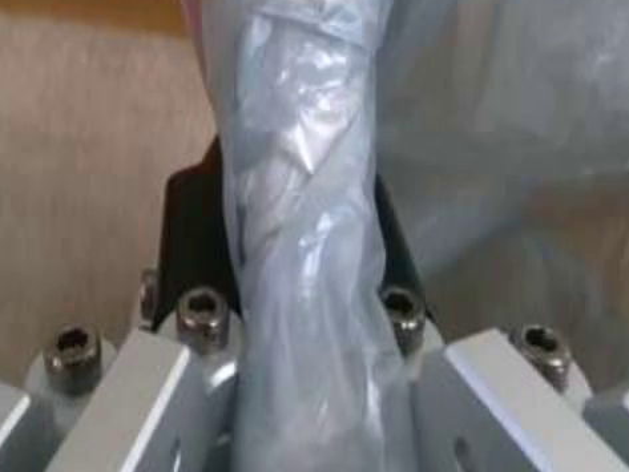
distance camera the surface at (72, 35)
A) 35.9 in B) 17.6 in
B
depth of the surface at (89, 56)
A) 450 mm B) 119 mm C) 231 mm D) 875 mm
A
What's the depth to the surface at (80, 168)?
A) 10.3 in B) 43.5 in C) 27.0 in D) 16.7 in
D
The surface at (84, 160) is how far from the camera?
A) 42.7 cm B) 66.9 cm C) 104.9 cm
A
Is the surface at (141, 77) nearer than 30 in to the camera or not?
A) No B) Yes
B
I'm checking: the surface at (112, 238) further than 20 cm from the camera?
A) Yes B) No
A
